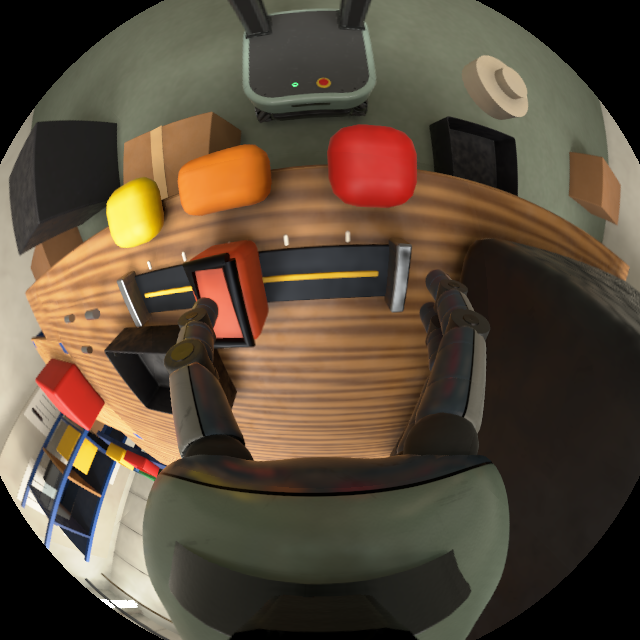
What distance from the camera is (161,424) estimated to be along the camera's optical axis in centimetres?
43.2

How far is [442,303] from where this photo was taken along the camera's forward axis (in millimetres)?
89

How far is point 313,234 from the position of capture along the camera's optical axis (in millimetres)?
188

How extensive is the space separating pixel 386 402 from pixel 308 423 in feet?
0.489

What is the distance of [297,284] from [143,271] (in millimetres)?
200

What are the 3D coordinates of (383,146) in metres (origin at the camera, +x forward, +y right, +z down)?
(0.106, 0.043, -0.116)

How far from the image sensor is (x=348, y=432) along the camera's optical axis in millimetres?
394

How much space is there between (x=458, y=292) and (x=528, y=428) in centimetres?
12.4

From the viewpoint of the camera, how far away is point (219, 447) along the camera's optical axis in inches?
1.79

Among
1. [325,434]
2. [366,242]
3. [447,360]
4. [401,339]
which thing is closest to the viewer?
[447,360]

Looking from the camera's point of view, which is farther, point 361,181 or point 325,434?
point 325,434

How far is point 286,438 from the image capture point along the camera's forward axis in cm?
41.1

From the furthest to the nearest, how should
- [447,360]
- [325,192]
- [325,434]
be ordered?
[325,434] > [325,192] > [447,360]

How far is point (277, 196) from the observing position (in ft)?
0.549

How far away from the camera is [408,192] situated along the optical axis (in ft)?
0.421

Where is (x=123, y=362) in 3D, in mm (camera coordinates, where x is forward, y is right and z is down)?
(235, -313, 68)

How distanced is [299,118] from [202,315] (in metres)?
1.014

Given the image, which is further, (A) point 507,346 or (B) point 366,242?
(B) point 366,242

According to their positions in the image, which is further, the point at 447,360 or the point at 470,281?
the point at 470,281

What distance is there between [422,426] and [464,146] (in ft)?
4.341

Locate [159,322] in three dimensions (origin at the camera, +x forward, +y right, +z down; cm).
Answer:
(24.2, -22.5, 0.4)

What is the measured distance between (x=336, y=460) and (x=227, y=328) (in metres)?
0.167

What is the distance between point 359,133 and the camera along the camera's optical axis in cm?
10.4
